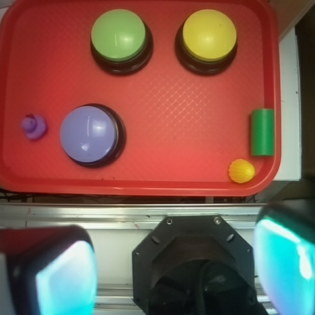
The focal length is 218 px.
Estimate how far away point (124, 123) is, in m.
0.30
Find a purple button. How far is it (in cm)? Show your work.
Pixel: (89, 134)
Endpoints: (86, 106), (93, 165)
Span in pixels = sqrt((93 - 86)^2 + (165 - 106)^2) = 59 px
Physical span: about 7.5 cm
Depth = focal length * physical span / span in pixels = 218 * 7.5 / 59 = 27.7 cm
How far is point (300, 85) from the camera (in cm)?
33.0
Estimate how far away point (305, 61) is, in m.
0.32
